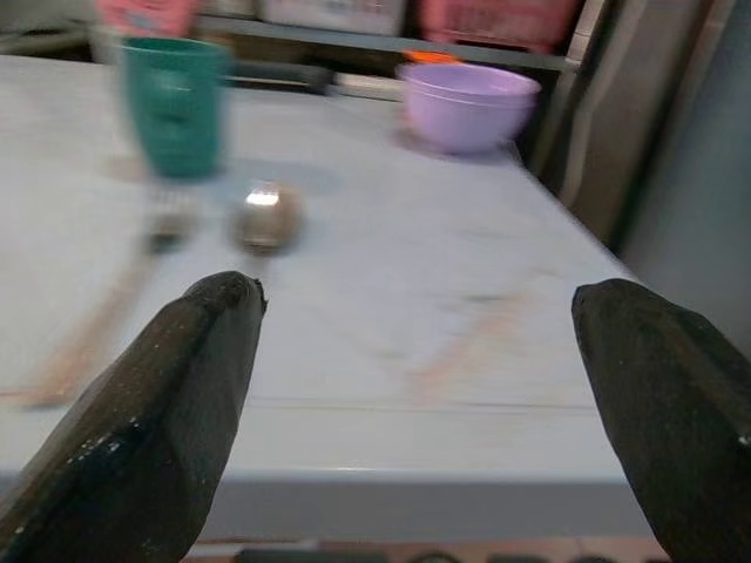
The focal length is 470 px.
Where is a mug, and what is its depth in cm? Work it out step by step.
Location: (173, 75)
Opposite edges: (127, 103), (220, 112)
Size in pixels = sqrt((220 - 127)^2 + (112 - 103)^2) = 93 px
Actual size ≈ 6.3 cm
Depth = focal length * actual size / size in pixels = 470 * 6.3 / 93 = 31.8 cm
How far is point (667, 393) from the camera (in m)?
0.07
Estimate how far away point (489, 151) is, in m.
0.52
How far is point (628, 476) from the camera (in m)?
0.08
